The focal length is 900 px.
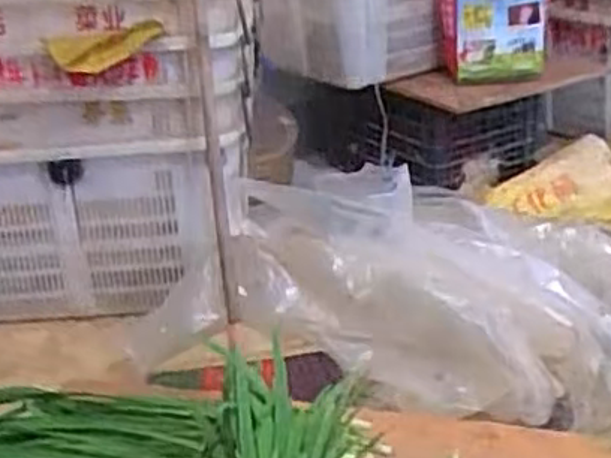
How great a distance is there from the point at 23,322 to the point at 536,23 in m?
1.180

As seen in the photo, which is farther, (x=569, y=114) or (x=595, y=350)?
(x=569, y=114)

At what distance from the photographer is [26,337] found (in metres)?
1.605

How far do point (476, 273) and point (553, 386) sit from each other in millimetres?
183

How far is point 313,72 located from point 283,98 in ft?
1.013

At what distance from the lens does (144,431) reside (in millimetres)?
723

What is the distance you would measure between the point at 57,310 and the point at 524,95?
3.471ft

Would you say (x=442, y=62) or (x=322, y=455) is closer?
(x=322, y=455)

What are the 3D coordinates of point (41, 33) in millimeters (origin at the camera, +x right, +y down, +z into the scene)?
(-415, -307, 1397)

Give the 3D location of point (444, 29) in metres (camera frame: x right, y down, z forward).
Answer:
(0.286, -0.413, 1.863)

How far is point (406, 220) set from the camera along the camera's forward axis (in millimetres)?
1326

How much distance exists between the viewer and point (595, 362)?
1248 millimetres

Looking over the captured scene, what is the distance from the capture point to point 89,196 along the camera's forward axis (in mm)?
1515

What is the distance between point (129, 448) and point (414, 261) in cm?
62.8

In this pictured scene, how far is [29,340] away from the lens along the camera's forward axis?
1.601m

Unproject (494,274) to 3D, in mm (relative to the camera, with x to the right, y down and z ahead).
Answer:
(260, 62, 1248)

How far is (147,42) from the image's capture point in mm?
1368

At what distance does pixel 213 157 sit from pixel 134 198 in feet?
0.585

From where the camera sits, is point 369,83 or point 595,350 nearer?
point 595,350

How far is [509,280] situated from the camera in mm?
1231

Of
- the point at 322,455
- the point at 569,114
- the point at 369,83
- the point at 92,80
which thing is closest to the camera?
the point at 322,455

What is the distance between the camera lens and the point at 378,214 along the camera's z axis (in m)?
1.319

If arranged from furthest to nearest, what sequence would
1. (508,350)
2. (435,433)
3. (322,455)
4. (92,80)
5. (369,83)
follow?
1. (369,83)
2. (92,80)
3. (508,350)
4. (435,433)
5. (322,455)
